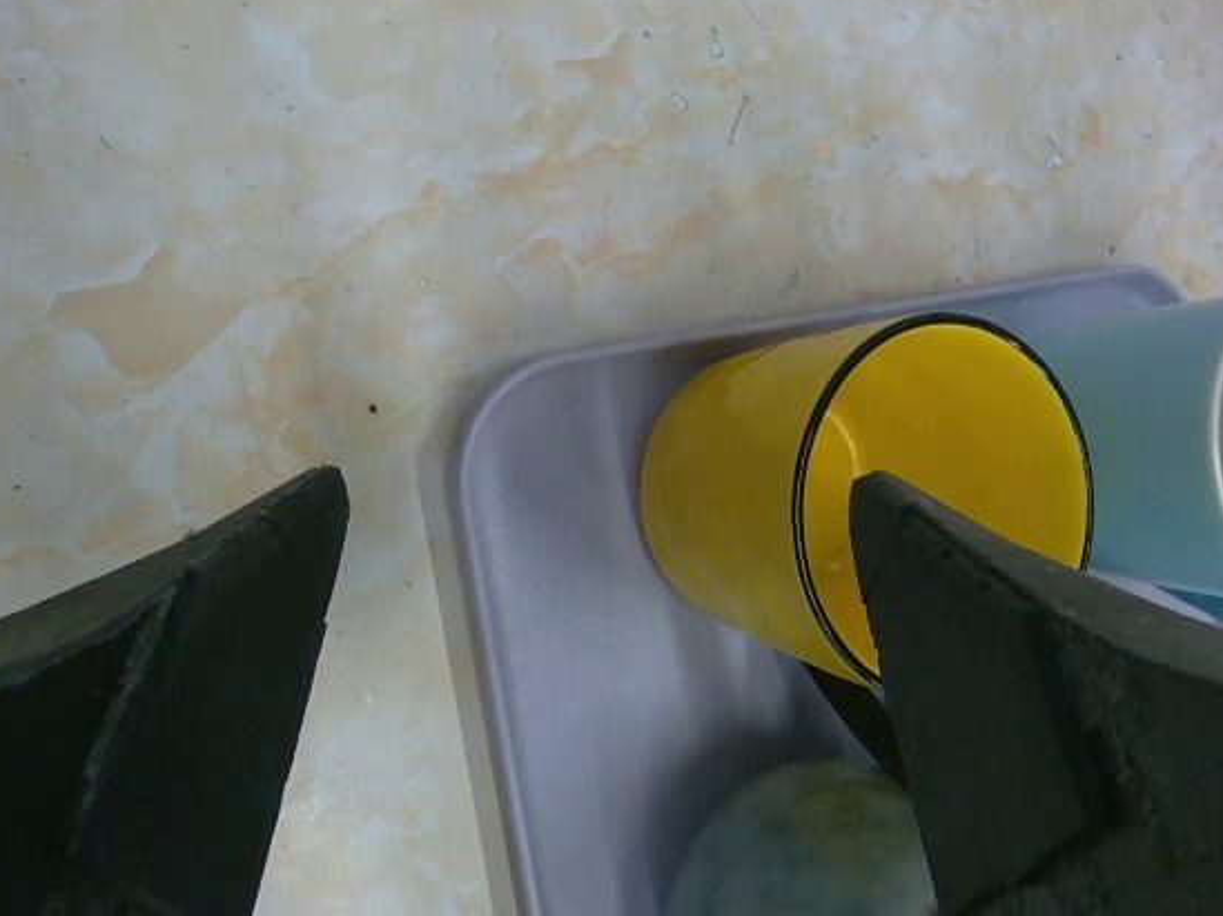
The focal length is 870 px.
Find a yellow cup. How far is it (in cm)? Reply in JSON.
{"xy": [941, 402], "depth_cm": 23.3}
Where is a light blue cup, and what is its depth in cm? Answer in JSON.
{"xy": [1184, 391], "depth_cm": 21.3}
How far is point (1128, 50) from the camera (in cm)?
36.0
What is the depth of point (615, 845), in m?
0.246
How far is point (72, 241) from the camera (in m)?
0.206
